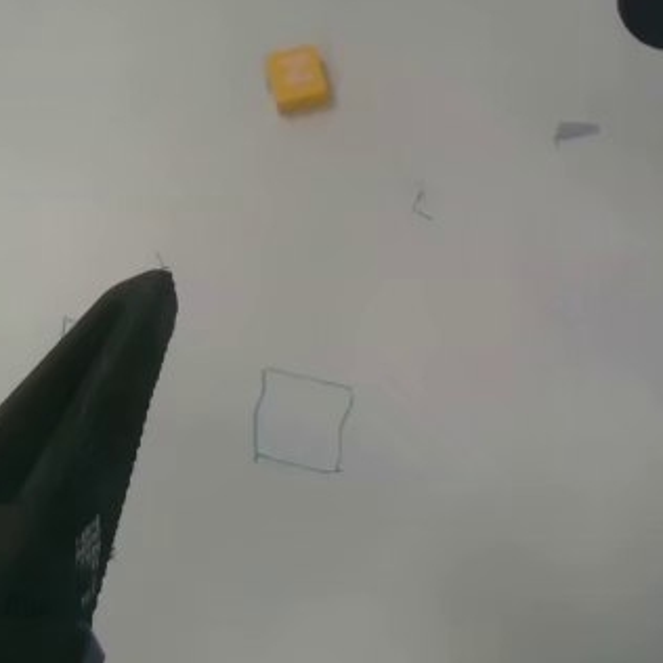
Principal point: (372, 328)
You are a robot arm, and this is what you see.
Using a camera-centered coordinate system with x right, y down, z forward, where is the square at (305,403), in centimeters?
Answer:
[-3.7, 4.1, 37.1]
